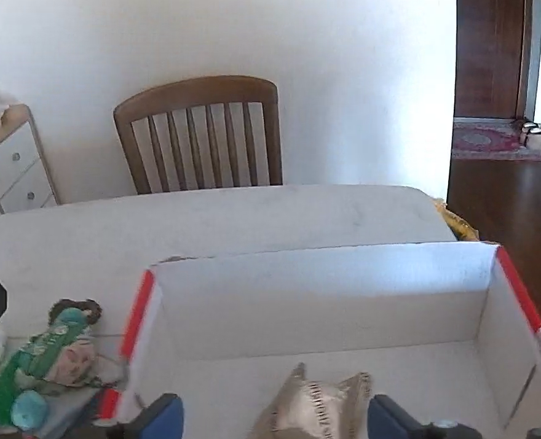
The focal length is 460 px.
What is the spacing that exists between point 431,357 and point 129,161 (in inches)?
42.97

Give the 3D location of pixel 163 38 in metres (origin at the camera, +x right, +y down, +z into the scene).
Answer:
(-0.296, -0.518, 1.202)

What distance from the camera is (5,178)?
3.774 ft

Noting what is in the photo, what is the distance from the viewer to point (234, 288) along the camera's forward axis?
36.1 cm

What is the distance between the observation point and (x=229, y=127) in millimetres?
1281

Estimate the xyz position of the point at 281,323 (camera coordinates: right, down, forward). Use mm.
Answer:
(9, 87, 377)

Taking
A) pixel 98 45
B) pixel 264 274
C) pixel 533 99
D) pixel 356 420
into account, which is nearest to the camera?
pixel 356 420

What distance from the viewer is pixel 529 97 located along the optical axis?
268.4cm

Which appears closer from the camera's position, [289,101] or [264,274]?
[264,274]

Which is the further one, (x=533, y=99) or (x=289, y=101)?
(x=533, y=99)

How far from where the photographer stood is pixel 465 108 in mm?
2842

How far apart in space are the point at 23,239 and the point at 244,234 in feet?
1.190

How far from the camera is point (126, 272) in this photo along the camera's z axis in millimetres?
538

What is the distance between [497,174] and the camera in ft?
7.519

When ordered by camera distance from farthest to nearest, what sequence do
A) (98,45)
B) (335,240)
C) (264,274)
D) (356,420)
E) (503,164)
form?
(503,164)
(98,45)
(335,240)
(264,274)
(356,420)

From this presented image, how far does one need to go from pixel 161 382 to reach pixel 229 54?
1.073 metres

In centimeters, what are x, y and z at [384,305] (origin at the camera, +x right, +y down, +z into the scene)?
(9.4, 7.0, 36.5)

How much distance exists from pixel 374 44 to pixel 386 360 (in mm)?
1053

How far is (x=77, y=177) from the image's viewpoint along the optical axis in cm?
142.4

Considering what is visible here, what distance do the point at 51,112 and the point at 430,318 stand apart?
1.317 metres

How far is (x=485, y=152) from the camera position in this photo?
2465 millimetres

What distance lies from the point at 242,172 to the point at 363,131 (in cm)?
38.1

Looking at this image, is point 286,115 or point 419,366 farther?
point 286,115
